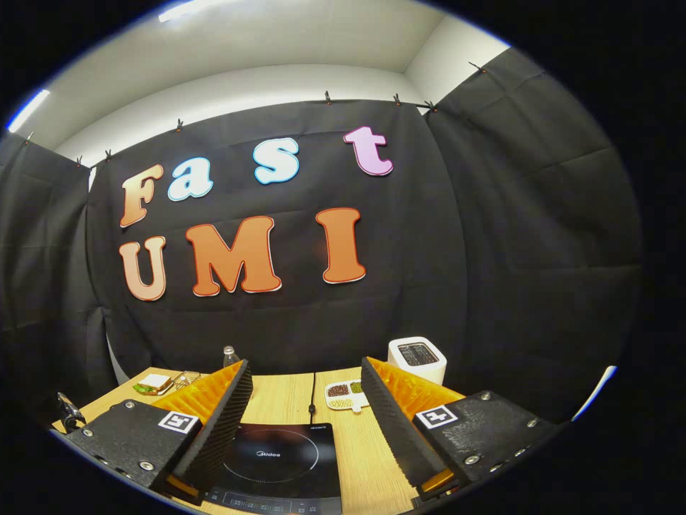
[INFO] camera-to-point (141, 339) distance (centimeters): 64.0
[INFO] distance from camera to point (266, 227) (centimeters): 80.6
[INFO] closer to camera (point (113, 260) vs point (344, 91)): point (113, 260)
